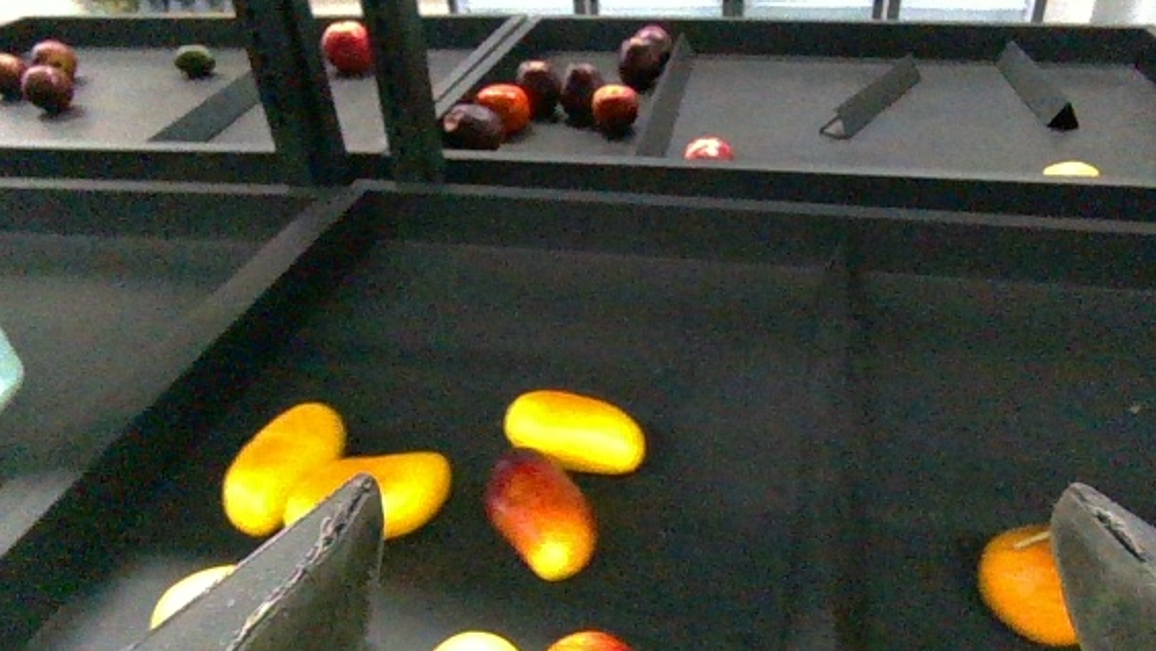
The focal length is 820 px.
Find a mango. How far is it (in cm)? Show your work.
Location: (588, 434)
Edge pixels: (505, 414), (642, 449)
Apparent size = sqrt((642 - 505)**2 + (449 - 414)**2) = 141 px
Actual size ~ 11.6 cm
Depth = focal length * actual size / apparent size = 820 * 11.6 / 141 = 67.5 cm
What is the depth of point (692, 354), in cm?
80.6
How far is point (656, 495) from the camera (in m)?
0.644
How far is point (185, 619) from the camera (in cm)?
7.3
